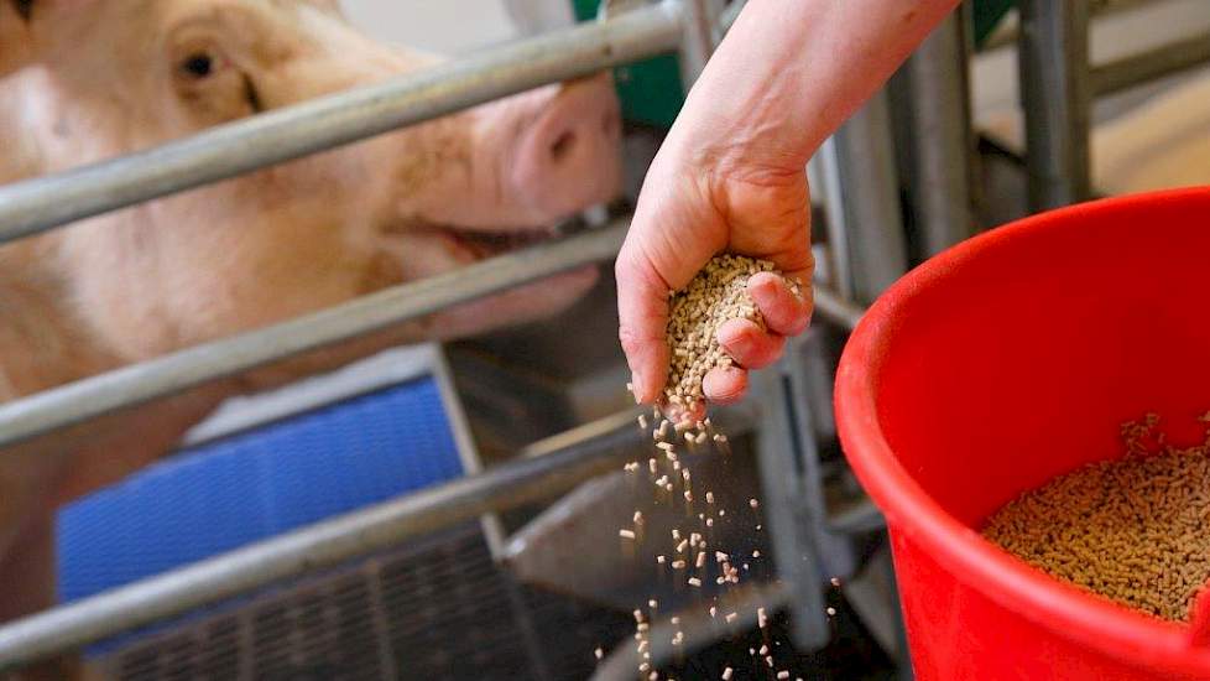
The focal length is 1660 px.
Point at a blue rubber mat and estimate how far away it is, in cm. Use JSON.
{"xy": [257, 485], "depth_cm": 153.9}
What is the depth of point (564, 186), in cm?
93.9
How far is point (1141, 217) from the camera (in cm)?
68.1
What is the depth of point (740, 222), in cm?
68.5
